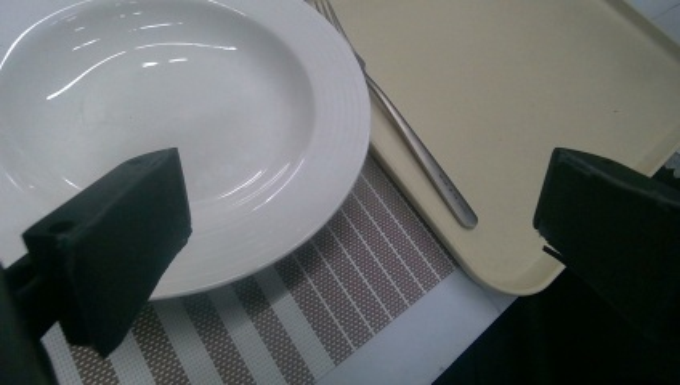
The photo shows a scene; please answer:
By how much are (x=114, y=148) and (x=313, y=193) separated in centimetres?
11.0

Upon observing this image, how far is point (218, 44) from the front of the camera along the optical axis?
225mm

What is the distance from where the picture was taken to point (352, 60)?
213mm

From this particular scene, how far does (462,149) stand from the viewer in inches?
9.54

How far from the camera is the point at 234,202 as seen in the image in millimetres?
183

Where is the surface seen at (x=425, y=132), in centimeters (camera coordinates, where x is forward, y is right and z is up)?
(24.1, 5.9, 4.2)

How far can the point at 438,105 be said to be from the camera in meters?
0.255

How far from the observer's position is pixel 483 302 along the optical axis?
19.9 centimetres

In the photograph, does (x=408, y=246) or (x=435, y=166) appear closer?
(x=408, y=246)

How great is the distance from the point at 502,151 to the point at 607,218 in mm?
197

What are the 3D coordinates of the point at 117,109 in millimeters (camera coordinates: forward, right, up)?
(194, -125, 47)

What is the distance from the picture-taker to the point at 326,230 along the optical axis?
0.196 m

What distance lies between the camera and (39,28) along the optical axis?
0.595 feet

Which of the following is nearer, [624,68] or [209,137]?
[209,137]

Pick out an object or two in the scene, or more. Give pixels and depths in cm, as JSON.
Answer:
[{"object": "fork handle", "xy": [430, 172], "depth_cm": 22.5}]

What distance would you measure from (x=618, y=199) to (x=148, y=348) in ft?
0.577

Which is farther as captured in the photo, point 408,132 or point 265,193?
point 408,132

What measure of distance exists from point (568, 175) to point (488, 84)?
9.10 inches
